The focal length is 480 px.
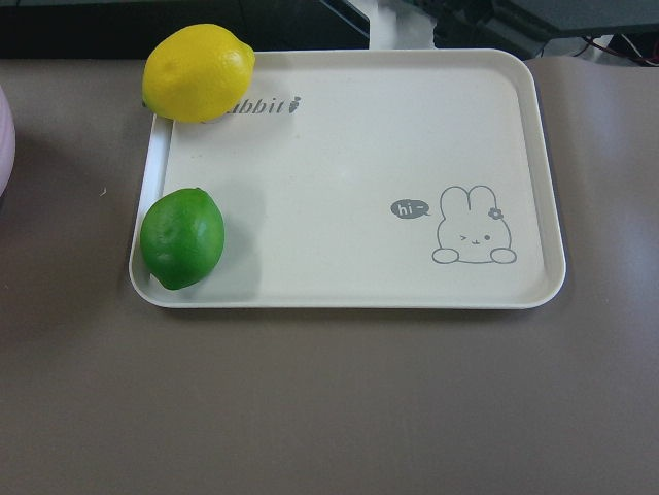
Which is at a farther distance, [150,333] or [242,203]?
[242,203]

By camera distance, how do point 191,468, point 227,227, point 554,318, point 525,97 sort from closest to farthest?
point 191,468 → point 554,318 → point 227,227 → point 525,97

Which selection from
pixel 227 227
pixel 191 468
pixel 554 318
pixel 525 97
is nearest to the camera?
pixel 191 468

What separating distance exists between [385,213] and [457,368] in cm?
12.2

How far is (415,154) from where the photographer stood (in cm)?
38.0

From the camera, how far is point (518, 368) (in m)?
0.32

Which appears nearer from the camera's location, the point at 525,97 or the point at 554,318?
the point at 554,318

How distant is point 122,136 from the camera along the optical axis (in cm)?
39.7

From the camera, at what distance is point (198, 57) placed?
34.9 cm

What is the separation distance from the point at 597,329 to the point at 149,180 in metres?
0.34

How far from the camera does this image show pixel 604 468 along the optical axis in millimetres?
297

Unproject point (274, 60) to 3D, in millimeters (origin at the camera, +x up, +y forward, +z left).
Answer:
(163, 411, 48)

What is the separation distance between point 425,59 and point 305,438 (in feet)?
1.03

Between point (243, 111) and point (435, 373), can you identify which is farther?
point (243, 111)

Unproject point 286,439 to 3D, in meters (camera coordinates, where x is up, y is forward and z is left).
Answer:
(-0.122, 0.309, 0.028)

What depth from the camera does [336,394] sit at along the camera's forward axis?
318 mm

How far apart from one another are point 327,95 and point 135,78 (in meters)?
0.17

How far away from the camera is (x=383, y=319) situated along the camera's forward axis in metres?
0.34

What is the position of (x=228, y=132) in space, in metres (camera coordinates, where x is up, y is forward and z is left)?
(0.097, 0.393, 0.084)

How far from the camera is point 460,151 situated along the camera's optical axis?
14.92 inches

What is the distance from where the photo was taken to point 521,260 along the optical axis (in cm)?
34.5

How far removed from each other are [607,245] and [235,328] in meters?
0.27

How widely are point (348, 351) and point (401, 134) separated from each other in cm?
17.8
